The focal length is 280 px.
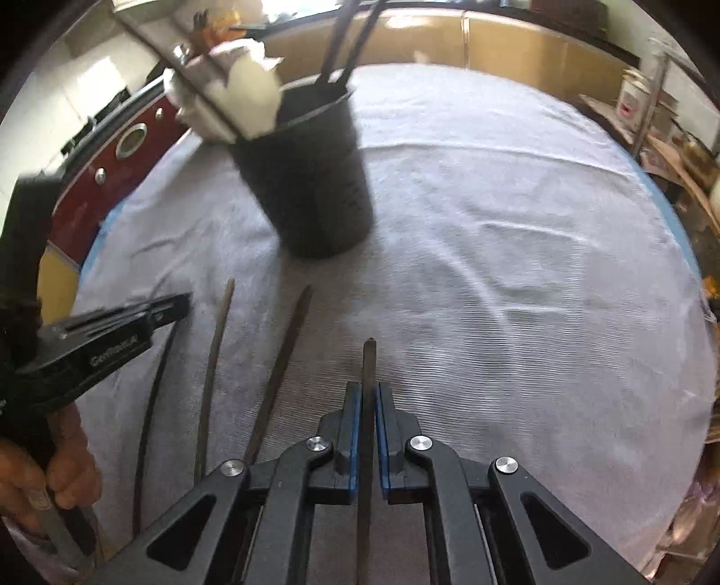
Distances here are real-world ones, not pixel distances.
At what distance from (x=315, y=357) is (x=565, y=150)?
1.116 ft

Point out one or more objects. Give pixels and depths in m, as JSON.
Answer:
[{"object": "dark brown chopstick", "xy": [369, 360], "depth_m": 0.146}]

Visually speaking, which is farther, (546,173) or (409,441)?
(546,173)

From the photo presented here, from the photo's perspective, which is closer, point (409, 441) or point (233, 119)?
point (409, 441)

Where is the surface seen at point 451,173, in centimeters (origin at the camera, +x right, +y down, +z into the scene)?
(7.5, -12.4, 20.8)

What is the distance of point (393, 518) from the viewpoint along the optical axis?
11.5 cm

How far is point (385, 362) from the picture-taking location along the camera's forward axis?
152mm

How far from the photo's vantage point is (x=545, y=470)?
0.110m

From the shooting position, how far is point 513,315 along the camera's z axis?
0.491 ft

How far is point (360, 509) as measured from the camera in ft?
0.385

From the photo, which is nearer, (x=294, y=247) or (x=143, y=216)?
(x=294, y=247)

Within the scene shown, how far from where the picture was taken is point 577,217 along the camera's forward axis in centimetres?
17.0

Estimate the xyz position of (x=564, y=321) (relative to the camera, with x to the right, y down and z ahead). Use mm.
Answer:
(126, 3, 141)

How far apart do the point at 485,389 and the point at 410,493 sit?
0.298 ft

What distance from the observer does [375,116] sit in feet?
0.901

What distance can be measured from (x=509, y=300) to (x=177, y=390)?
0.776ft

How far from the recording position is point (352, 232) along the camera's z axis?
0.178 meters

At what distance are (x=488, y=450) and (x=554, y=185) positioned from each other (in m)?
0.230
